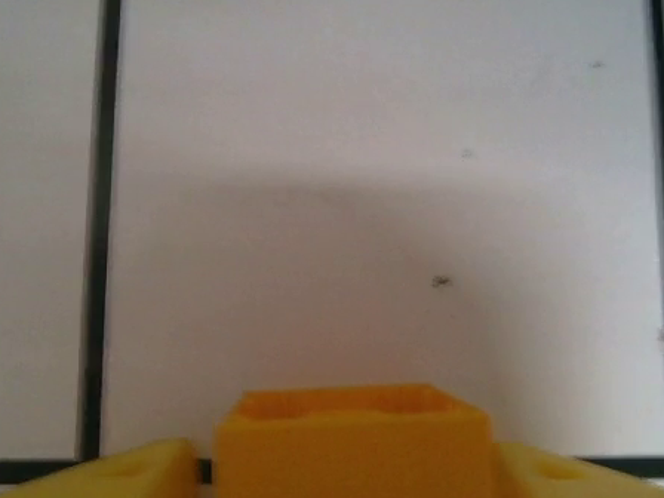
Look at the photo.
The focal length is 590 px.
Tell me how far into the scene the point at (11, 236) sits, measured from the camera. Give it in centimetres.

approximately 9.8 centimetres

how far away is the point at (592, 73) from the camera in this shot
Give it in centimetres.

approximately 10.7 centimetres

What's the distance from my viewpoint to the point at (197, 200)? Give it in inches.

approximately 3.9 inches

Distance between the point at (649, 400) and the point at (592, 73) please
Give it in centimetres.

approximately 5.9 centimetres

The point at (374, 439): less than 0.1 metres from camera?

yes

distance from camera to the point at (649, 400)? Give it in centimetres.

approximately 10.0 centimetres

